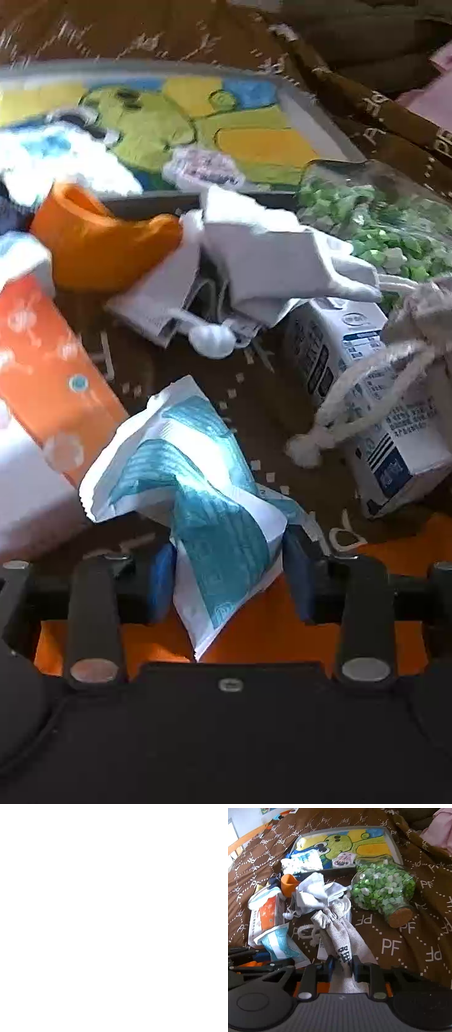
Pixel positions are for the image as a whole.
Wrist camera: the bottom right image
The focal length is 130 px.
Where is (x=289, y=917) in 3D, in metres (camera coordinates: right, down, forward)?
(-0.092, -0.006, 0.223)

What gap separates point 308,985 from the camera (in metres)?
0.061

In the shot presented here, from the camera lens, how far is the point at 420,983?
0.187 feet

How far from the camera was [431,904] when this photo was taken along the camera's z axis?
0.203 m

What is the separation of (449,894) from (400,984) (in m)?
0.239

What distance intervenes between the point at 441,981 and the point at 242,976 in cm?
26.7

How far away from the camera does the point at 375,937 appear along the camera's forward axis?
0.721 feet

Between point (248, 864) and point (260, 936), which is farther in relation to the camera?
point (248, 864)

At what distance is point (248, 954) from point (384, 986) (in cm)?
22.1

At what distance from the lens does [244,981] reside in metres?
0.103

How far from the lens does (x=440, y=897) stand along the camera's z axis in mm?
197

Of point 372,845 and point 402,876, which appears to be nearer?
point 402,876

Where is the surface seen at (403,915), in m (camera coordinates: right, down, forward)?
(0.107, -0.009, 0.200)

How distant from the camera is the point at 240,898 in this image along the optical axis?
1.082 ft

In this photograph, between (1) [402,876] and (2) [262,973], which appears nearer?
(2) [262,973]

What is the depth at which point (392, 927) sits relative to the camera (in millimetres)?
221

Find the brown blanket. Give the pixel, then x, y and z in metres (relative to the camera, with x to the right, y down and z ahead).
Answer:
[427, 928], at (0.159, 0.014, 0.192)

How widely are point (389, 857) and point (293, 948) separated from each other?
291 millimetres
